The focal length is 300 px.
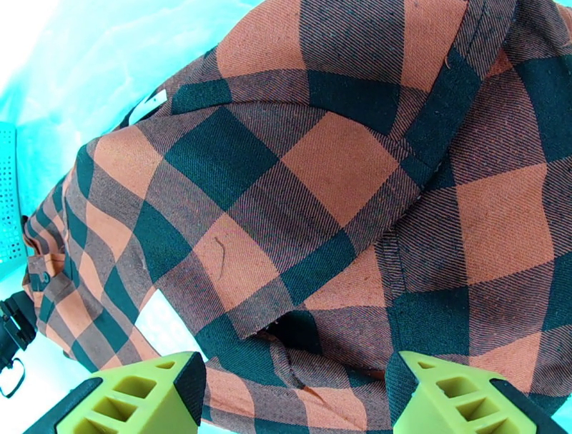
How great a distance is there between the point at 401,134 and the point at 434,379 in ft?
0.266

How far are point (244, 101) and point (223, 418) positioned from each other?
0.201 m

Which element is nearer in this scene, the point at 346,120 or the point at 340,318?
the point at 346,120

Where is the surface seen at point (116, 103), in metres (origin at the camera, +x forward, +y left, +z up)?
(0.188, 0.138, 0.090)

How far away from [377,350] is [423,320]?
0.100 ft

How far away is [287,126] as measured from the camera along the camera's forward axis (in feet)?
0.373

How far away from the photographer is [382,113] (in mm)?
99

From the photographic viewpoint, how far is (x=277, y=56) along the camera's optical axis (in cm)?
10.1

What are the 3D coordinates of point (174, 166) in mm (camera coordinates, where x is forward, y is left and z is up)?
(131, 56, 25)

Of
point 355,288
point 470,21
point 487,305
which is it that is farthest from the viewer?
point 355,288

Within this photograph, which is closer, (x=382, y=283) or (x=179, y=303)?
(x=382, y=283)

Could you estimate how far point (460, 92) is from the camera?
8.3cm

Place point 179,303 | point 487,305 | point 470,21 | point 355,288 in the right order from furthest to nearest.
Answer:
point 179,303, point 355,288, point 487,305, point 470,21

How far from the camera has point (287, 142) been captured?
0.378ft

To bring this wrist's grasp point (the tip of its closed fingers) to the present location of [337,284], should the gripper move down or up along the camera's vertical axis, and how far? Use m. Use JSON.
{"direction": "up", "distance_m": 0.021}

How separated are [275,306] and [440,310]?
71 mm

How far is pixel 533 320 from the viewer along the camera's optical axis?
88mm

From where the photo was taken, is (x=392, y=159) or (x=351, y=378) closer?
(x=392, y=159)

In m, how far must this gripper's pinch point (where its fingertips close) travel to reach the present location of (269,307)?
0.045

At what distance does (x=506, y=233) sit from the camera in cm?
8.7

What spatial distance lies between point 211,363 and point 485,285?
0.151 metres

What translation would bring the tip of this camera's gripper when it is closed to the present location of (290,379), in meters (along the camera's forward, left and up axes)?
(0.046, 0.004, -0.032)

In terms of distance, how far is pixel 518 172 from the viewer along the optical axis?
82 mm

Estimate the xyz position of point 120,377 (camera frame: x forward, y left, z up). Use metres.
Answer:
(0.063, 0.048, -0.044)

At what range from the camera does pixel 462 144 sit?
0.302 ft

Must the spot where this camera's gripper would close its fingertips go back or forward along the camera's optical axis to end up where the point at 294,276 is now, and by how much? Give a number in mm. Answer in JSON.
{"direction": "forward", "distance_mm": 34}

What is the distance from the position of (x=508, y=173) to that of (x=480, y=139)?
16 millimetres
